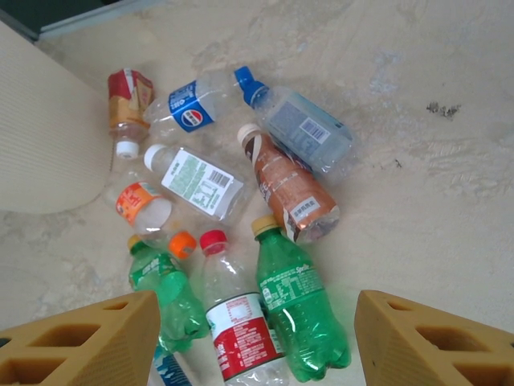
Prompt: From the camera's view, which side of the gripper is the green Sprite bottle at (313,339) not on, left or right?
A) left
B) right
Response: A

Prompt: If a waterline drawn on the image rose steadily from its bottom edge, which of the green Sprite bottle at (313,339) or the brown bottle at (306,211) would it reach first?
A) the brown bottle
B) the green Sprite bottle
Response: B

